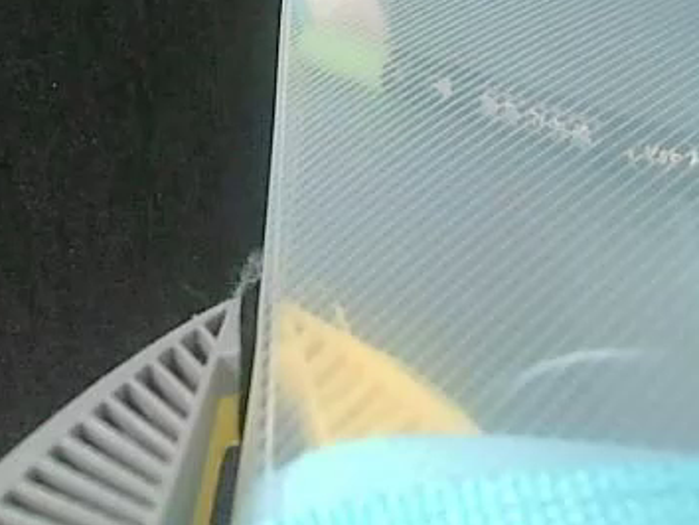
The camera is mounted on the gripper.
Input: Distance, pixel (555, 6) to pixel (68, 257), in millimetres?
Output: Around 148 millimetres.
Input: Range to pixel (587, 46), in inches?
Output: Around 8.6 inches.
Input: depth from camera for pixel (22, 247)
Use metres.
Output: Around 0.252 metres.
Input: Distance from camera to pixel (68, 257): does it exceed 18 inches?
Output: Nope.
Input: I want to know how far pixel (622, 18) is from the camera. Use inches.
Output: Around 8.8 inches.
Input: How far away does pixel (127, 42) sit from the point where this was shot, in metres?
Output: Around 0.242 metres.
